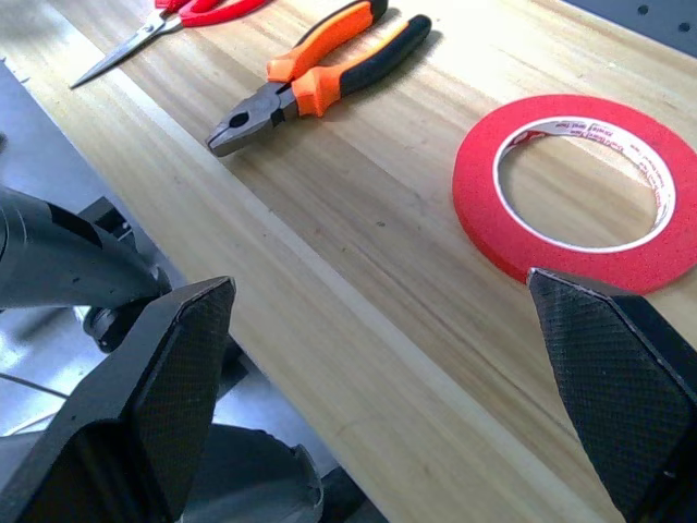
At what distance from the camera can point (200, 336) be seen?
0.079 meters

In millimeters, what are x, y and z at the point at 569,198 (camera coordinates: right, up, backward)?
(111, 30, -210)

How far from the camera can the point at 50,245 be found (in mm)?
362

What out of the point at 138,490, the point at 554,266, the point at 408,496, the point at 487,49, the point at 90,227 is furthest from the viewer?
the point at 90,227

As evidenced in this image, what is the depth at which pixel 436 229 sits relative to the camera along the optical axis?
0.679 feet

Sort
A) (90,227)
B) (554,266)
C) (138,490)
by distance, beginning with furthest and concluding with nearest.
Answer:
1. (90,227)
2. (554,266)
3. (138,490)

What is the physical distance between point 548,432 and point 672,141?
0.162 metres

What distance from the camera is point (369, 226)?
211 mm

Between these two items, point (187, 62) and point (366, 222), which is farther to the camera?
point (187, 62)

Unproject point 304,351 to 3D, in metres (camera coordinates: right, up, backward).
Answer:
(-0.016, -0.039, -0.183)

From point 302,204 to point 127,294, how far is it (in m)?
0.340

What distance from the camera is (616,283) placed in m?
0.182

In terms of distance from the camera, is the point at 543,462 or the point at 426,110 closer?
the point at 543,462

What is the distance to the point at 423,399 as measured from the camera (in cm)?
17.0

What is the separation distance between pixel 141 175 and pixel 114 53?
0.384ft

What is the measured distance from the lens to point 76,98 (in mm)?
277

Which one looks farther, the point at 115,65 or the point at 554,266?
the point at 115,65

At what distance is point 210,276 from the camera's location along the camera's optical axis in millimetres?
204

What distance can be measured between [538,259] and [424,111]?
10.8 cm

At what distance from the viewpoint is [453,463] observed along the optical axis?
158 millimetres

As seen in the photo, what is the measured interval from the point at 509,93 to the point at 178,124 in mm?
196

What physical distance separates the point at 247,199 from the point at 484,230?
0.119 metres

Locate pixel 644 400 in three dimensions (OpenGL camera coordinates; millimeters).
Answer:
(46, -21, -65)
